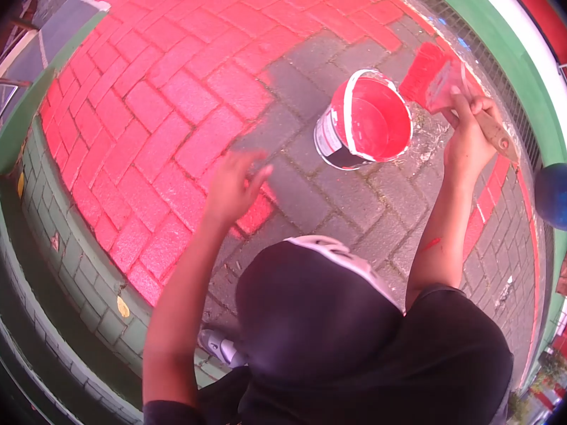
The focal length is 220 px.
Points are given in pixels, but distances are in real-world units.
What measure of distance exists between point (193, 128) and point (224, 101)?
0.112m

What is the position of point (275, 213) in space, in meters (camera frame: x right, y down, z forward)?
(-0.020, 0.002, 0.563)

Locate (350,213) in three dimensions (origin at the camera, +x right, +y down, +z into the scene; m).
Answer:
(0.176, 0.002, 0.559)

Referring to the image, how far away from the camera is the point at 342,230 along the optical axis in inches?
22.08

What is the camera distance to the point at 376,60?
1.757 ft

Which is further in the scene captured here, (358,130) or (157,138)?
(157,138)

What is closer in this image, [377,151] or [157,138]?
[377,151]

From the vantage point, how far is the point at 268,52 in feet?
1.693

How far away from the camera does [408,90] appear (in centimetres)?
25.7

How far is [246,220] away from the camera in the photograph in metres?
0.560

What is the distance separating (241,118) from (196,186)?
216mm

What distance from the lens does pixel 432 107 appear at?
0.736 feet

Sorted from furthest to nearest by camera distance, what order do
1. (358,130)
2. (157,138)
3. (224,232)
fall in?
(157,138)
(358,130)
(224,232)

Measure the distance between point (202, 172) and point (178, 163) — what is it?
82mm

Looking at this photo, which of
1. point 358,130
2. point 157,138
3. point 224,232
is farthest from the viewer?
point 157,138

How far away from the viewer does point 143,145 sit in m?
0.528

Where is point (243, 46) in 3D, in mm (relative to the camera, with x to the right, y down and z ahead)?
(-122, -499, 507)

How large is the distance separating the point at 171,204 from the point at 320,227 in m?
0.413

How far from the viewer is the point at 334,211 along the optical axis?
55.9 cm

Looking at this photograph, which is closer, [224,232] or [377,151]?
[224,232]

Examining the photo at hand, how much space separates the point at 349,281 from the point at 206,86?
23.77 inches

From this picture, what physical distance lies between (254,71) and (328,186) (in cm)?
39.0

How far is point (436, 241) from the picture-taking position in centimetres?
26.4
